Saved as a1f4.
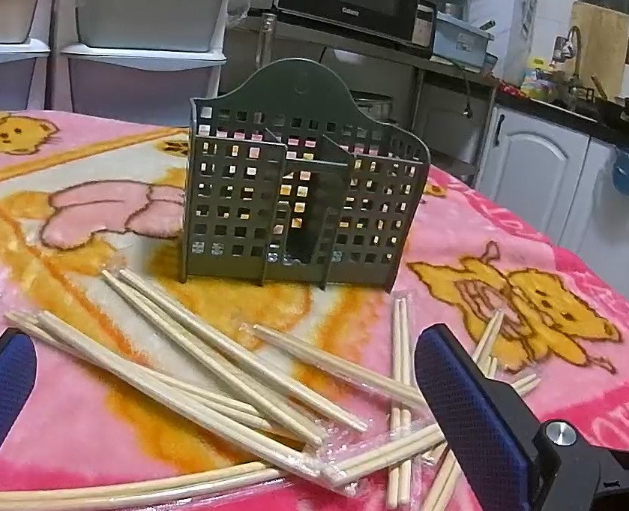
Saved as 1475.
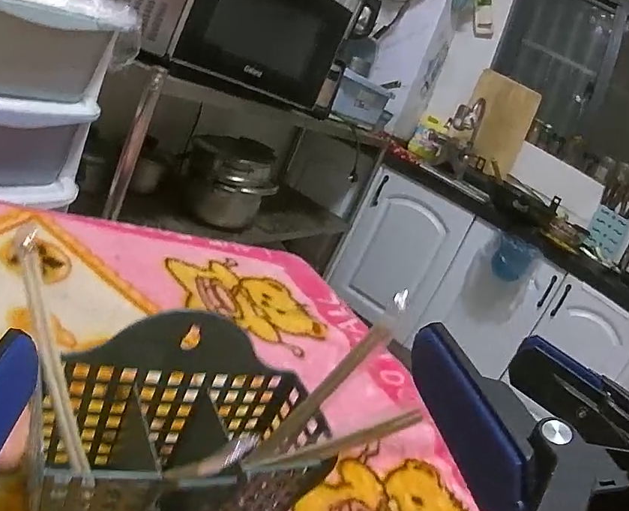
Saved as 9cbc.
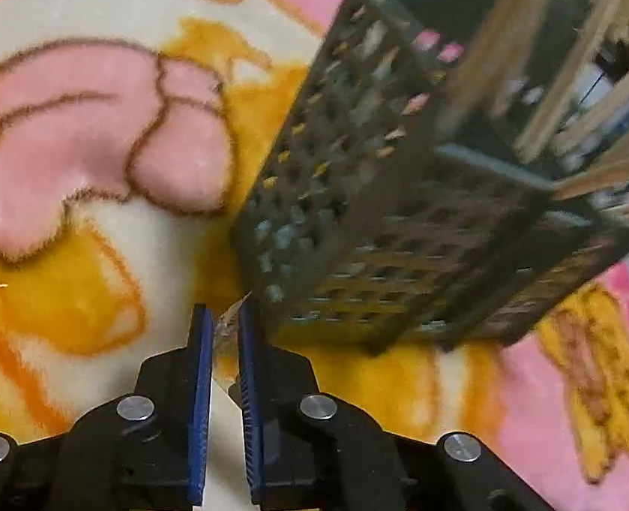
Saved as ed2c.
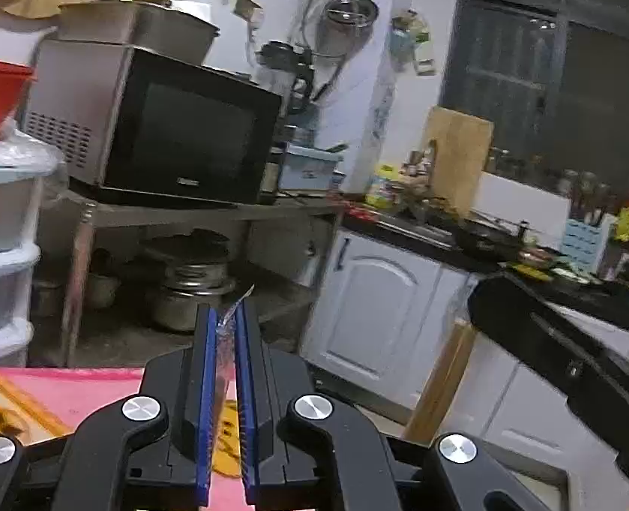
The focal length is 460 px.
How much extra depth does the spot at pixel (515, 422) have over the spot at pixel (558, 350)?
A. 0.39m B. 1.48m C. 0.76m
B

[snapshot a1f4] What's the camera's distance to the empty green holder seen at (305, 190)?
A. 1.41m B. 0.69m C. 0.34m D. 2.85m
C

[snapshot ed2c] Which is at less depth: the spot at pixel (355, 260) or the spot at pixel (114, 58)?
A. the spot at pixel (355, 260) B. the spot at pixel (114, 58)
B

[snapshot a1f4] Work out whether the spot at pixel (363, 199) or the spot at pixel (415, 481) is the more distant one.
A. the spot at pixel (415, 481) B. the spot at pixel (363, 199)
B

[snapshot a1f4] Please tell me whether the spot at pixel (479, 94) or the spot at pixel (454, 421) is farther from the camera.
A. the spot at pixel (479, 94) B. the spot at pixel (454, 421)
A

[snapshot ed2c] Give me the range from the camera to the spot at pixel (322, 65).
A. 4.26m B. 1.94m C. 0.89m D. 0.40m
B

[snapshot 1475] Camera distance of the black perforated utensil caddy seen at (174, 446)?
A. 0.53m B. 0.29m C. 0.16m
B

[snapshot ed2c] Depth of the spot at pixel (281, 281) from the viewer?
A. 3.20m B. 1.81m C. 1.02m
B

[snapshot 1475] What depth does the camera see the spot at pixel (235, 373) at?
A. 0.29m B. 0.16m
A

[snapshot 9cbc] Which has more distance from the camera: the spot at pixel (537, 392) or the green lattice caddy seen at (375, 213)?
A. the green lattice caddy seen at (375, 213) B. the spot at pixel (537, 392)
B

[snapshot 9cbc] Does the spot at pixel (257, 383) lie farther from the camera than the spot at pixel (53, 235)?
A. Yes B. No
B

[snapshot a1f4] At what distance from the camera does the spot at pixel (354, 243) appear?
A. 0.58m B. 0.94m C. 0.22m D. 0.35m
D

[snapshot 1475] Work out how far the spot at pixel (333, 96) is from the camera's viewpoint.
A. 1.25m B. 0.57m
A

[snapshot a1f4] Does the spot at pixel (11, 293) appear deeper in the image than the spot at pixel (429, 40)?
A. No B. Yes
A

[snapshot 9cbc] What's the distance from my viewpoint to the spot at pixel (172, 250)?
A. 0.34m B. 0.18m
B

